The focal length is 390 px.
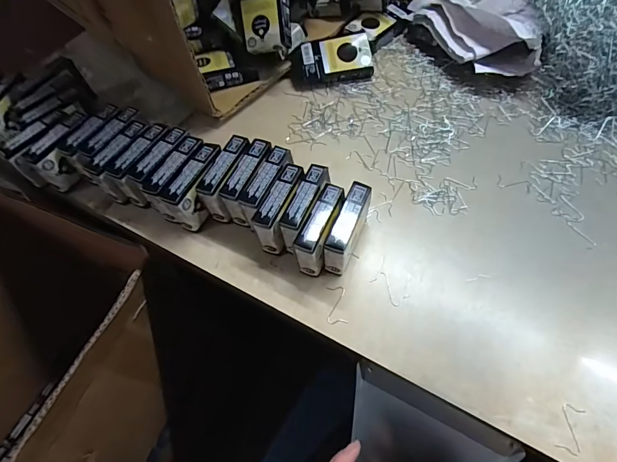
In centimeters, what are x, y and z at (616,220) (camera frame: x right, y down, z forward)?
(31.8, -1.1, 37.3)

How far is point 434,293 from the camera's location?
1.168 ft

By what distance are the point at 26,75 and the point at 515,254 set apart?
57.5 cm

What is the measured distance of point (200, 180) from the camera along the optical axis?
0.378 m

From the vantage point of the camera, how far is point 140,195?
1.376 feet

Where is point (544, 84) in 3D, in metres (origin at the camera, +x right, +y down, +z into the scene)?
(0.295, -0.184, 0.461)

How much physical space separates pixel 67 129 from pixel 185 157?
0.444 ft

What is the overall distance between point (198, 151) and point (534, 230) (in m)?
0.347

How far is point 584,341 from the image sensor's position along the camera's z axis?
1.048ft

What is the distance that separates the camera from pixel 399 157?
17.35 inches

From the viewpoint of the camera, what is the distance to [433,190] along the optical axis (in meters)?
0.413

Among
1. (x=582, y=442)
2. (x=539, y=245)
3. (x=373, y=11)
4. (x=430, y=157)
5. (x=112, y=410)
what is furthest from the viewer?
(x=373, y=11)

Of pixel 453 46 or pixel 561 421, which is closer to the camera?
pixel 561 421

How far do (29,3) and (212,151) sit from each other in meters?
0.559

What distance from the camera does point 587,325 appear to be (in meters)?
0.327

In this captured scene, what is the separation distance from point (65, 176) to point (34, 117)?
69 mm

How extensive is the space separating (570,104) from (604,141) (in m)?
0.060

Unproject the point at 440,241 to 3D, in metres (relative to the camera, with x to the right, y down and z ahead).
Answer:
(0.134, 0.011, 0.383)

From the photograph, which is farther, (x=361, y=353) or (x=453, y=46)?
(x=453, y=46)

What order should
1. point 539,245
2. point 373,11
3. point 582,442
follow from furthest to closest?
point 373,11, point 539,245, point 582,442

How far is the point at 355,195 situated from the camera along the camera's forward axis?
35.7 centimetres

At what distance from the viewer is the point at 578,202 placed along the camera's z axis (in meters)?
0.388

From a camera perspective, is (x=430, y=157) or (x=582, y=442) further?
(x=430, y=157)
